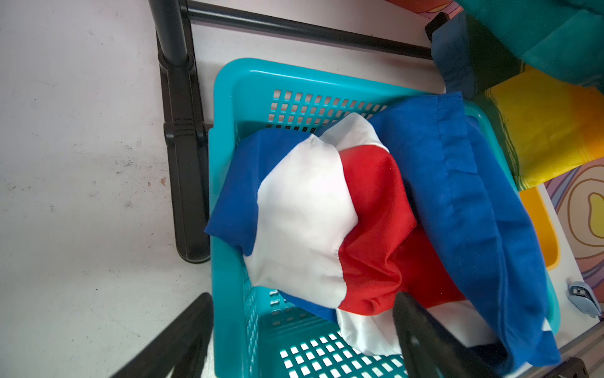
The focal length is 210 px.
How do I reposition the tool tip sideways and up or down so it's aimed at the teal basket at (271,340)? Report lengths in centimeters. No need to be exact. The offset is 3 centimetres to the left and 14 centimetres down.
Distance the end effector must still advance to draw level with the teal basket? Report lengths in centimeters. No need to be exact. 6 centimetres or so.
